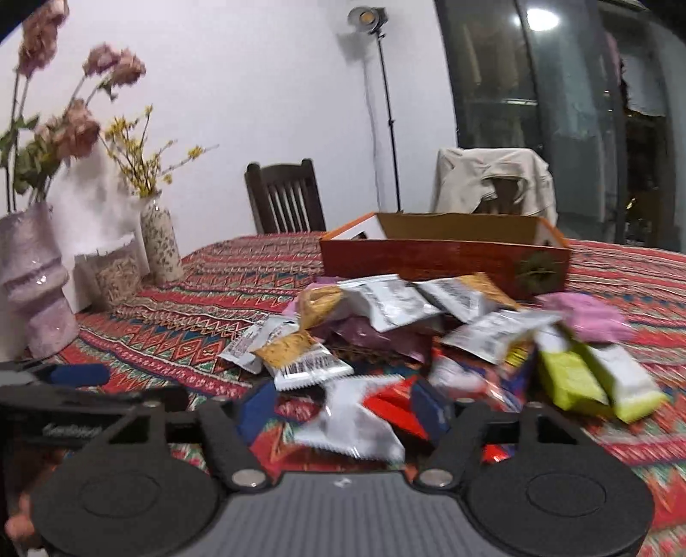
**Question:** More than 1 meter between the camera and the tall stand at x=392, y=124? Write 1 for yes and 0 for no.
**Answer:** 1

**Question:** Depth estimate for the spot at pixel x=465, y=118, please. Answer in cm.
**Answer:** 159.7 centimeters

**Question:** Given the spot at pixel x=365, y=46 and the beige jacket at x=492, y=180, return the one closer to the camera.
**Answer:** the beige jacket at x=492, y=180

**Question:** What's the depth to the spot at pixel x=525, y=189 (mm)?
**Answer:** 1046 millimeters

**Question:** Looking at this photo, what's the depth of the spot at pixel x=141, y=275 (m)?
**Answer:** 0.620 meters

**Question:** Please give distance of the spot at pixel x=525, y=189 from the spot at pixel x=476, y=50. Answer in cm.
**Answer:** 136.0 centimeters

